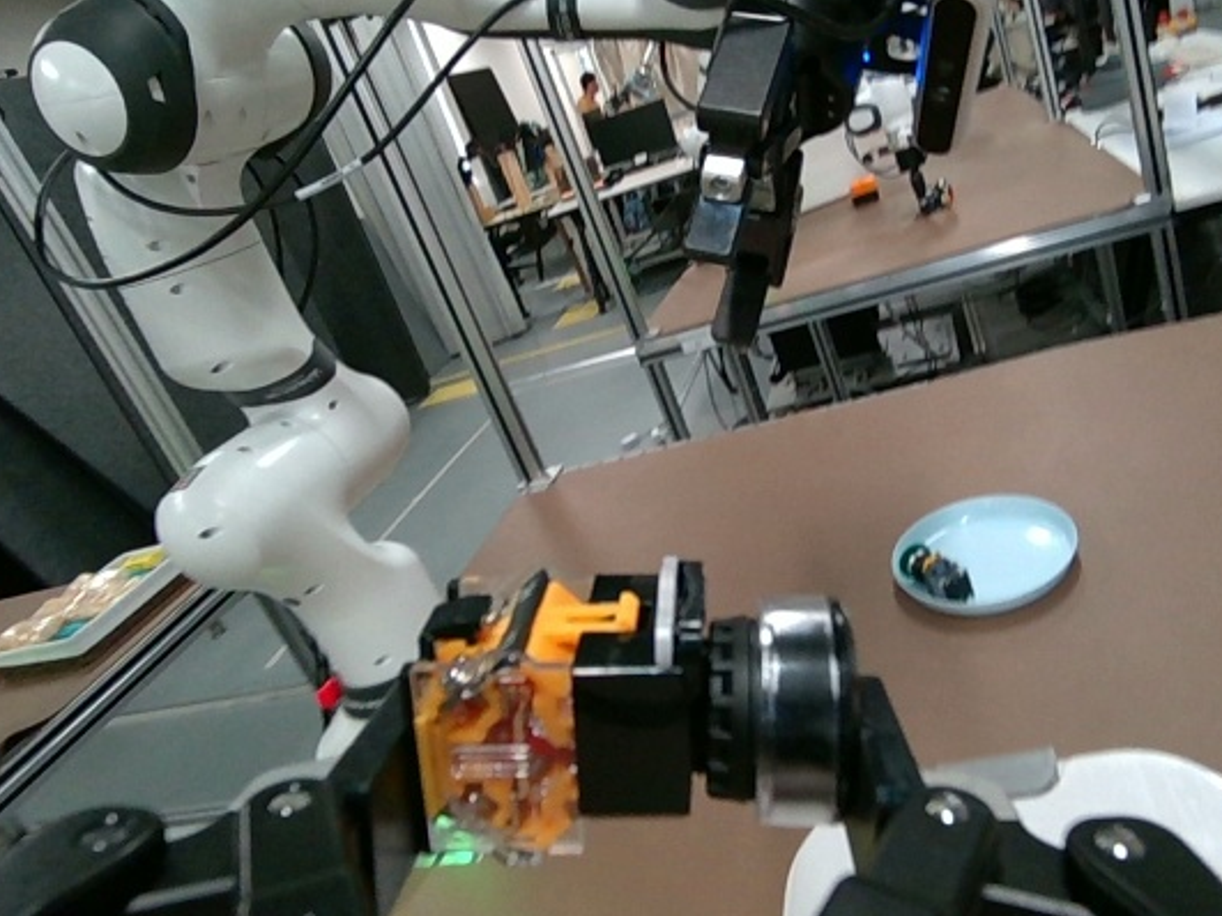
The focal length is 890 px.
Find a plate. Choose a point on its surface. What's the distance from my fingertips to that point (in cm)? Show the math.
Where the fingertips would meet: pixel (650, 714), depth ≈ 16.4 cm
Plate: pixel (1013, 542), depth ≈ 91.6 cm
Forward = object depth - fingertip depth = 91.6 - 16.4 = 75.2 cm
Right of the fingertips ≈ 32.4 cm
Down from the fingertips ≈ 9.6 cm
Distance = √(forward² + right² + down²) = √(75.2² + 32.4² + 9.6²) = 82.4 cm
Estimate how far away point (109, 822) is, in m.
0.11
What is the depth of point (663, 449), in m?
1.47
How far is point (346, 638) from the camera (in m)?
0.78
